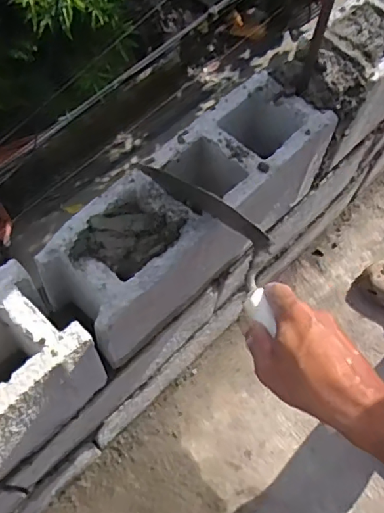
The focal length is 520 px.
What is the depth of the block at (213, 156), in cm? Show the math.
Edge pixels: (96, 340), (336, 115)
Actual span ~ 41.9 cm
Apparent span = sqrt((336 - 96)**2 + (340 - 115)**2) = 329 px
Distance from the camera = focal length * actual span / apparent span = 520 * 41.9 / 329 = 66.2 cm
